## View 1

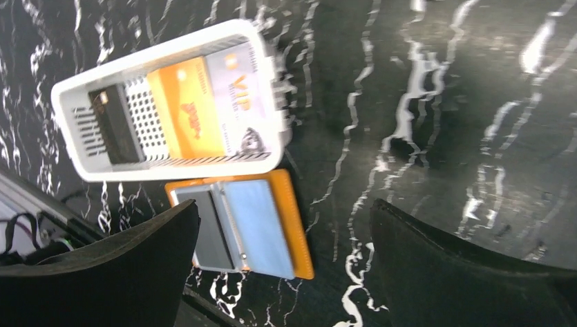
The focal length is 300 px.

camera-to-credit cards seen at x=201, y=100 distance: 10.3in
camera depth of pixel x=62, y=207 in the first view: 18.3in
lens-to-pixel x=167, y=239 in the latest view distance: 4.2in
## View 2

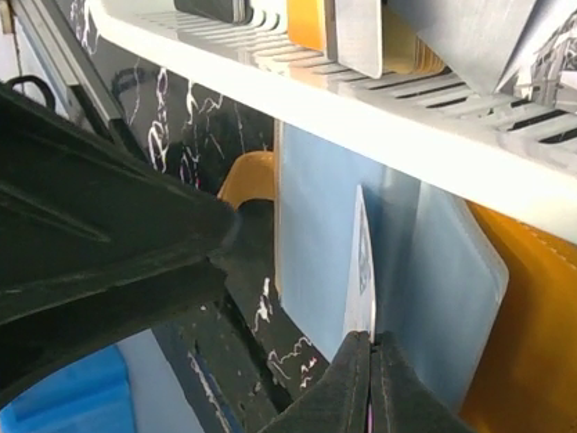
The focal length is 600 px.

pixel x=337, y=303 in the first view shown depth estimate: 10.9in
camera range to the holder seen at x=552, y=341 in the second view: 4.8in
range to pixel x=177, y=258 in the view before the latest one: 4.6in
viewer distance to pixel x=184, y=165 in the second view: 13.3in
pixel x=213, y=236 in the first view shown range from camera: 12.0in
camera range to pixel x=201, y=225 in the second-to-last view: 12.1in
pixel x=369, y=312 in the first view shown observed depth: 10.4in
